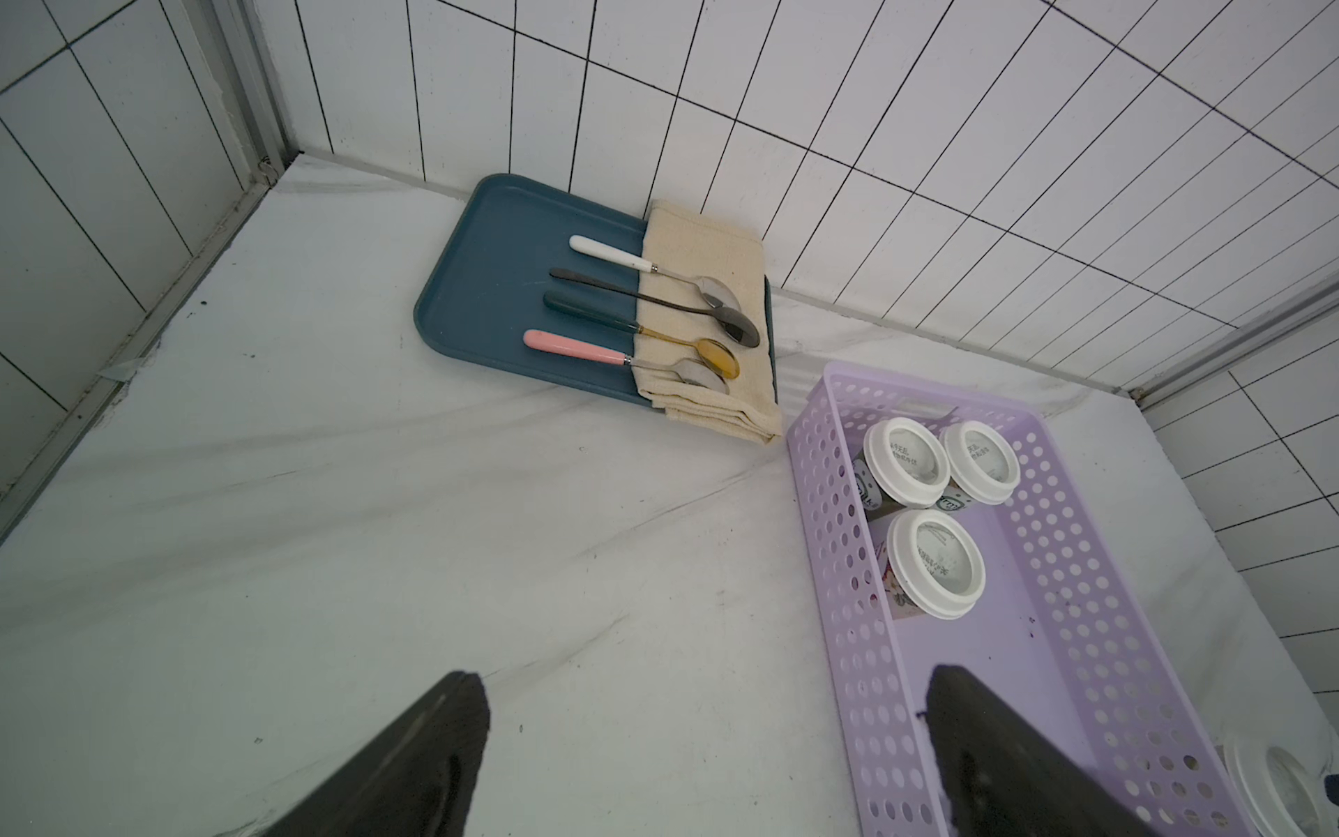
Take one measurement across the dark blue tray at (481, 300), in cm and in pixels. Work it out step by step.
True span ≈ 17.0 cm
Opposite edges: (441, 255), (635, 304)
Apparent span = sqrt((635 - 441)^2 + (304 - 255)^2) = 200 px
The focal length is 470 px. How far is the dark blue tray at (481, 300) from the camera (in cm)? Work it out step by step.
Distance from the camera = focal length * true span / apparent span = 470 * 17.0 / 200 = 40.0 cm
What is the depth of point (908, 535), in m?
0.321
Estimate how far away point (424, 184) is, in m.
0.461
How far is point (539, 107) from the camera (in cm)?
42.5
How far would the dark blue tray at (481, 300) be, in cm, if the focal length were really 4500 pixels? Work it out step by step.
Distance from the camera = focal length * true span / apparent span = 4500 * 17.0 / 200 = 382.5 cm
